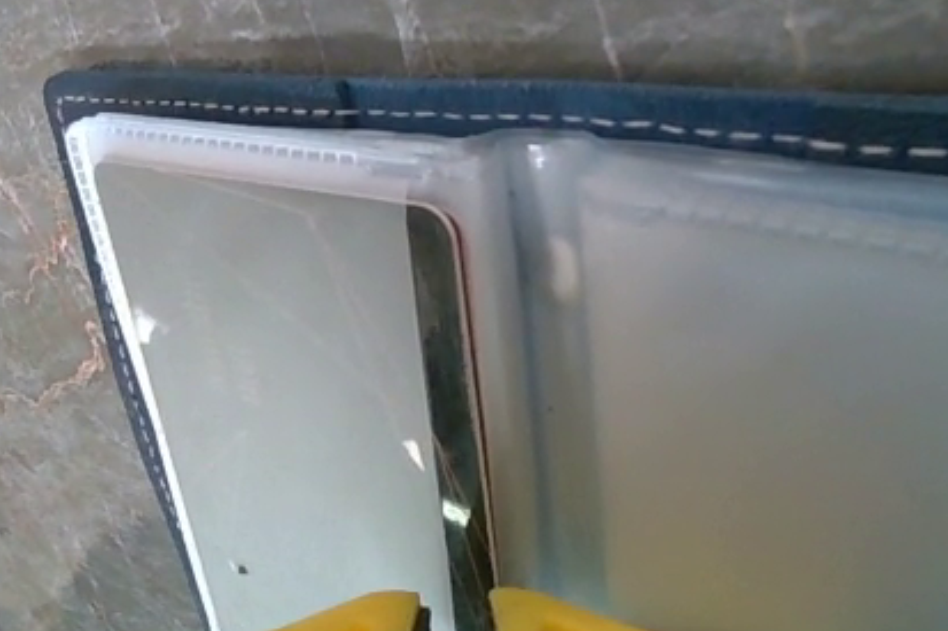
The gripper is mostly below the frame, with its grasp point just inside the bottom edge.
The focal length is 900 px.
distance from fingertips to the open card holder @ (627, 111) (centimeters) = 6
